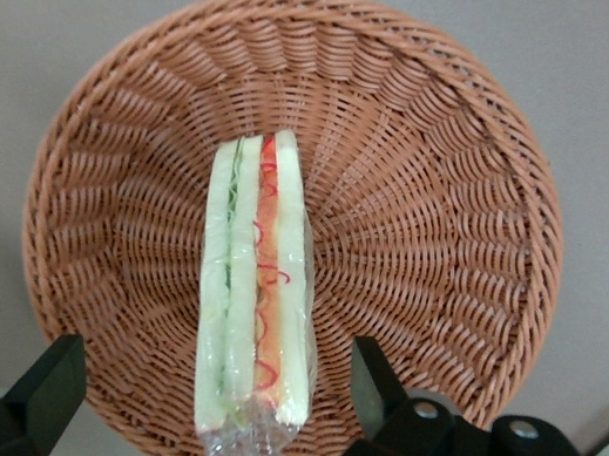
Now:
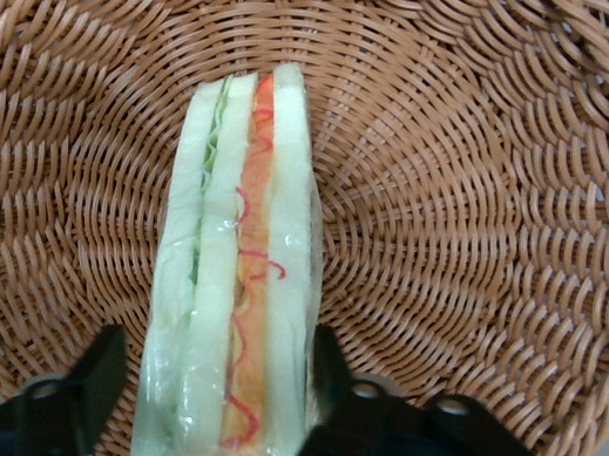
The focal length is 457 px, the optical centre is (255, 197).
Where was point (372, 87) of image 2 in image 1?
[346, 143]
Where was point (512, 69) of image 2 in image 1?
[443, 131]
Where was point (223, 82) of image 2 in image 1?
[238, 142]
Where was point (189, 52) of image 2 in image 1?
[210, 118]
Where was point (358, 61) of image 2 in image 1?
[335, 124]
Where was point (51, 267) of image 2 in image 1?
[103, 282]
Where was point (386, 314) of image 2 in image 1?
[362, 309]
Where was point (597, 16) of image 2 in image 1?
[492, 104]
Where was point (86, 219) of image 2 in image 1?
[130, 244]
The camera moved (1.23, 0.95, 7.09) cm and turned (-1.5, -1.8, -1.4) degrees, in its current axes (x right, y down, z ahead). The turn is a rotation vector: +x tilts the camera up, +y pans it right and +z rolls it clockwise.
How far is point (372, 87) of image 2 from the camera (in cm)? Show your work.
Same point in image 1: (346, 143)
Lens distortion: small
Corrected for the turn = (346, 143) rotated by (1.5, 1.8, 1.4) degrees = (363, 133)
Parallax in y = 133 − 87 = 46 px
Pixels from centre = 133 − 197 = -64 px
Depth = (focal length × move down − pixels from centre × move ahead) / parallax = (457 × 0.95 − (-64) × 7.09) / 46 = (434.15 − (-453.76)) / 46 = 887.91 / 46 = 19.3 cm
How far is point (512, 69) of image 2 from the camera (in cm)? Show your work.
Same point in image 1: (443, 131)
Lens distortion: small
Corrected for the turn = (443, 131) rotated by (1.5, 1.8, 1.4) degrees = (463, 123)
Parallax in y = 123 − 69 = 54 px
Pixels from centre = 123 − 197 = -74 px
Depth = (focal length × move down − pixels from centre × move ahead) / parallax = (457 × 0.95 − (-74) × 7.09) / 54 = (434.15 − (-524.66)) / 54 = 958.81 / 54 = 17.8 cm
